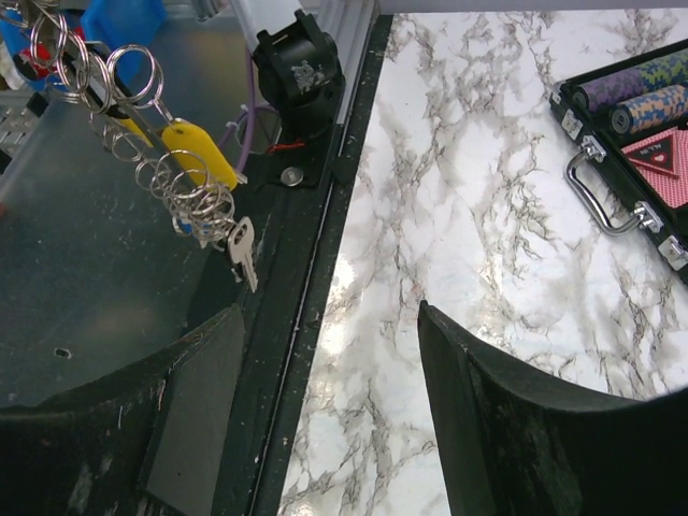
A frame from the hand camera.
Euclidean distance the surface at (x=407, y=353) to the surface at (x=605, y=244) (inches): 9.4
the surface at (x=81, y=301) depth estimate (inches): 19.8
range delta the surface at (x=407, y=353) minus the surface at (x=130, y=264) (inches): -3.9
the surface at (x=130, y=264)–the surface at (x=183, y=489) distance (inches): 19.0
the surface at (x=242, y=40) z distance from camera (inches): 27.1
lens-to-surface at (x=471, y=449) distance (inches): 3.5
